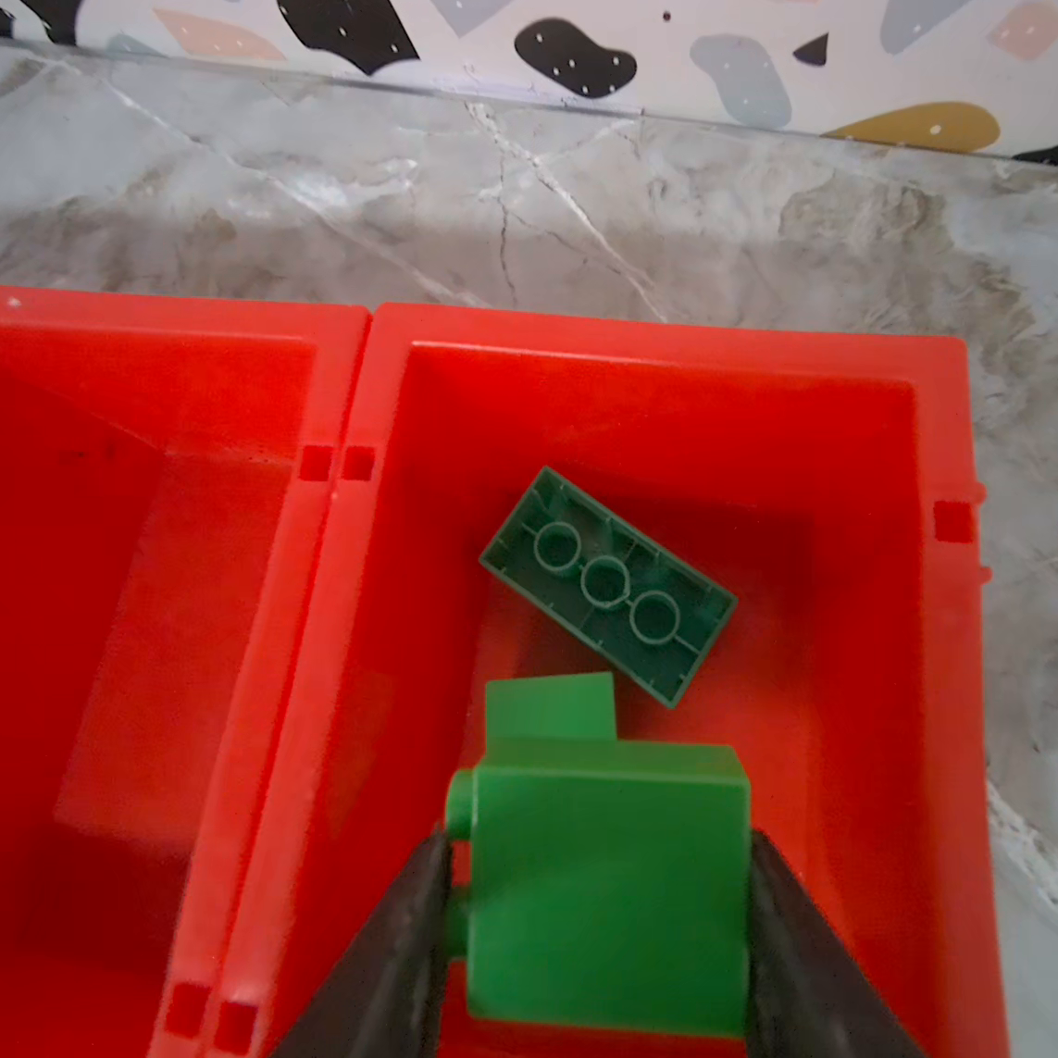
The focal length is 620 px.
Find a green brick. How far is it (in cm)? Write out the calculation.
Location: (603, 925)
Edge pixels: (471, 876), (747, 893)
Size in the image = sqrt((747 - 471)^2 + (893 - 876)^2) = 277 px
True size ≈ 3.8 cm
Distance = focal length * true size / size in the image = 620 * 3.8 / 277 = 8.5 cm
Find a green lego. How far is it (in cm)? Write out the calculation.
Location: (622, 593)
Edge pixels: (508, 518), (705, 654)
Size in the image = sqrt((705 - 508)^2 + (654 - 518)^2) = 239 px
True size ≈ 6.1 cm
Distance = focal length * true size / size in the image = 620 * 6.1 / 239 = 15.8 cm
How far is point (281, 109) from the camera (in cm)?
25.8
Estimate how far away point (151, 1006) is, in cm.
15.6
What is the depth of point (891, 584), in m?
0.122
